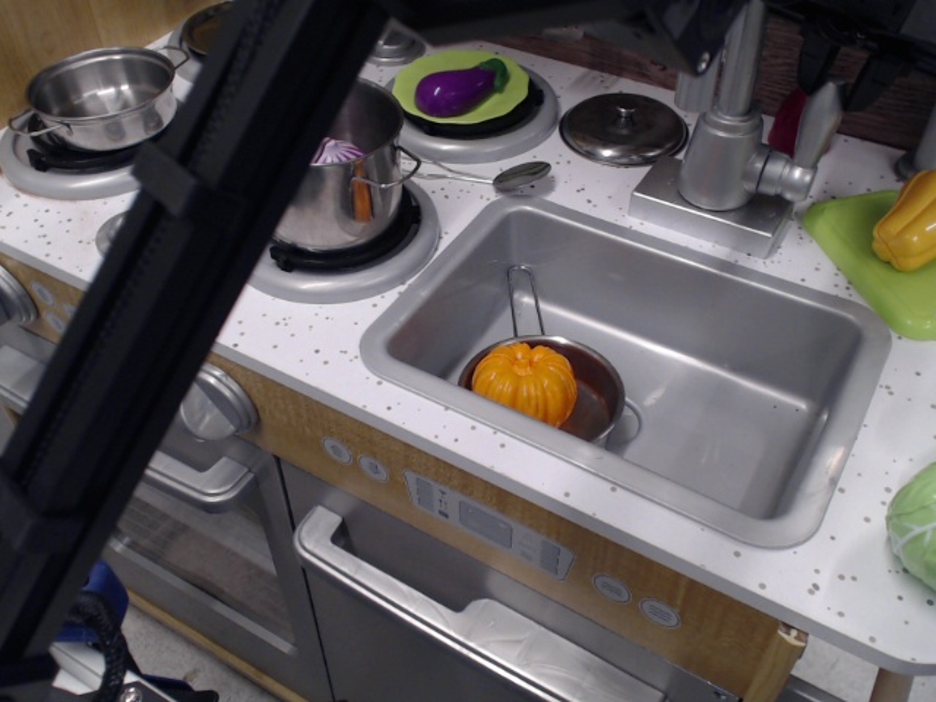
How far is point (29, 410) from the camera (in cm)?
18.4
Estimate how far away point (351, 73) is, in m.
0.177
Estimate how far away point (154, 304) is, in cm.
17.1
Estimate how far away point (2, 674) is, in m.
0.188
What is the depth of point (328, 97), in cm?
17.6
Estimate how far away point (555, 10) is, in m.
0.163
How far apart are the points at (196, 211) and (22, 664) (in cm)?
10.7
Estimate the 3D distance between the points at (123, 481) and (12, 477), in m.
0.022
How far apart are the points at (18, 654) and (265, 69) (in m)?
0.134
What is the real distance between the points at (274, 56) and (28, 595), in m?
0.121
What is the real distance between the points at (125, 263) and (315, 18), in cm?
6.0
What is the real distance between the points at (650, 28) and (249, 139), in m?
0.083
